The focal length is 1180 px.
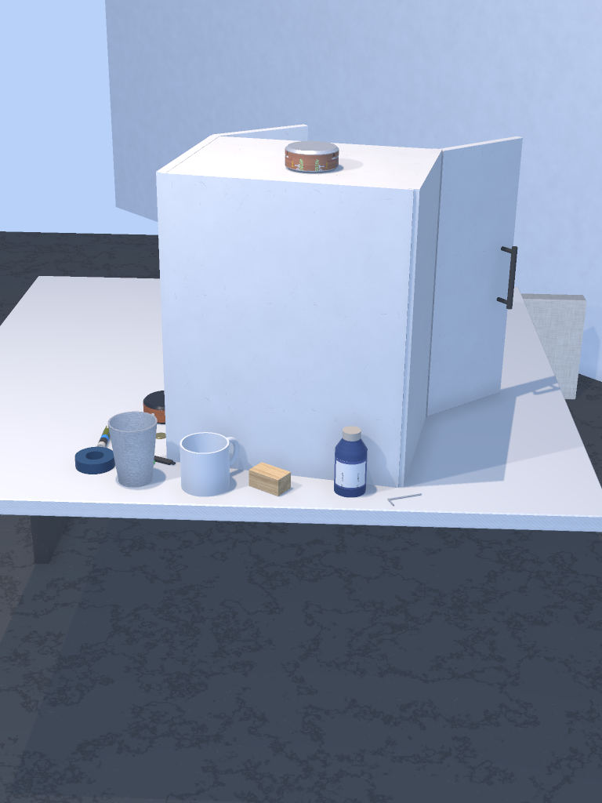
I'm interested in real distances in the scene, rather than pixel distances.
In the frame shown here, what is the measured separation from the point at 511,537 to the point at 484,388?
1.396 m

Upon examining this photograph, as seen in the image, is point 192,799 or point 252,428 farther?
point 192,799

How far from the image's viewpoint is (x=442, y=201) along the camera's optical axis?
2.051 meters

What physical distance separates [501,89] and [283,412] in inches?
123.39

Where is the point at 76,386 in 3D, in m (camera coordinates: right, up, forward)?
(-0.443, 0.030, 2.331)

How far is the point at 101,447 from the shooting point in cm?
204.1

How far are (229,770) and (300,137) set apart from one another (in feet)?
4.581

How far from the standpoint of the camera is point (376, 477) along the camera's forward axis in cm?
196.2

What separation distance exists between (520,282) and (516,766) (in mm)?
2616

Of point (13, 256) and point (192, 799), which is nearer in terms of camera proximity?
point (192, 799)

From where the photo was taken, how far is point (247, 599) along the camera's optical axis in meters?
3.262

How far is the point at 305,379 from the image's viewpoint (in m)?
1.919

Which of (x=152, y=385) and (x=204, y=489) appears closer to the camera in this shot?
(x=204, y=489)

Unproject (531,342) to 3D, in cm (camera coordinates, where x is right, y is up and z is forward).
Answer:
(50.3, 12.9, 258.3)

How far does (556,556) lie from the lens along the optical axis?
137.42 inches

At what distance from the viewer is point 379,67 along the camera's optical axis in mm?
5161

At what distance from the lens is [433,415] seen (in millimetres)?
2227
